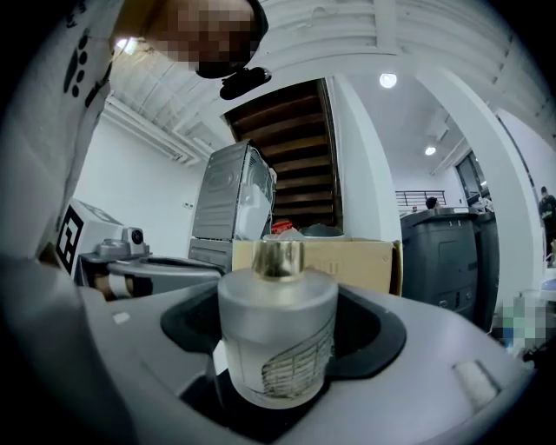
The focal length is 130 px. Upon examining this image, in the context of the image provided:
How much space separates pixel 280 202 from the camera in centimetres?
225.1

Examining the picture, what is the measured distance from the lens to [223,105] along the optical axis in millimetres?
1160

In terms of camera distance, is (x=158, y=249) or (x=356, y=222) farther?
(x=158, y=249)

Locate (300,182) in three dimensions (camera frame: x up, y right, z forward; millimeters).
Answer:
(557, 299, 1916)

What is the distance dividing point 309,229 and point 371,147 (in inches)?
36.30

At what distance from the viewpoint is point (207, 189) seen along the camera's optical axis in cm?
101.2

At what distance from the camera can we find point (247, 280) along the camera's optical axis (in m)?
0.090

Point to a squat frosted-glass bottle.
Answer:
(275, 338)

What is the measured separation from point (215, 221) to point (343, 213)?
6.339 feet

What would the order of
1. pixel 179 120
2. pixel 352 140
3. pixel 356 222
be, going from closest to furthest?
pixel 352 140 → pixel 356 222 → pixel 179 120

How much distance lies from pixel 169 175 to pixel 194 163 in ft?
1.627

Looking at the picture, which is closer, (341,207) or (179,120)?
(179,120)

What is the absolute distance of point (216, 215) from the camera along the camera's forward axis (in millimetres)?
899

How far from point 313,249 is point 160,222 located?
2.561m

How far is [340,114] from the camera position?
1097mm

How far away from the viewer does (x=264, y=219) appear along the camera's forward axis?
1082mm

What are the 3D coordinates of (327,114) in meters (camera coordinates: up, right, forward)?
(1.186, 0.525, 1.194)

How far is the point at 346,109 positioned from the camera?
30.85 inches
